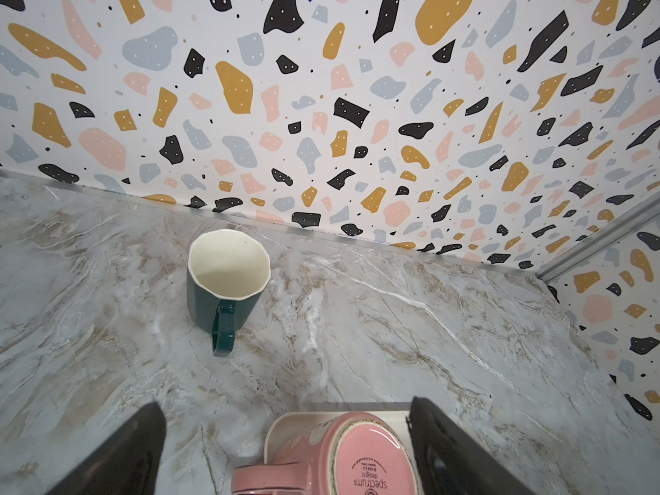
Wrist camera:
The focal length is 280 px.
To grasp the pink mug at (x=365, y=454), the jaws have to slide right.
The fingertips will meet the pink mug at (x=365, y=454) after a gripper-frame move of 6.0 cm right, 13.1 cm down and 6.5 cm forward.
